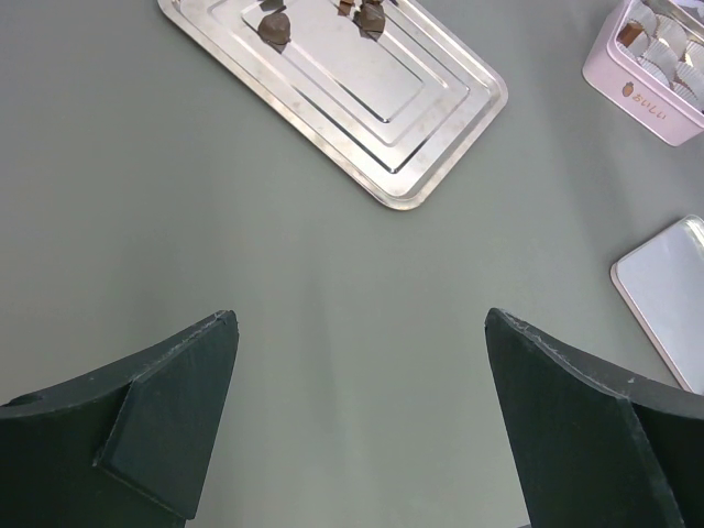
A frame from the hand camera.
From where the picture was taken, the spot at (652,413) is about 6.2 cm away.
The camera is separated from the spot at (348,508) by 33.6 cm.
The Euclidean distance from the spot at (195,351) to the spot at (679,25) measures 84.2 cm.
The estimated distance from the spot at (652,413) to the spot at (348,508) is 32.7 cm.
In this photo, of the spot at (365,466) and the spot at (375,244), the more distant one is the spot at (375,244).
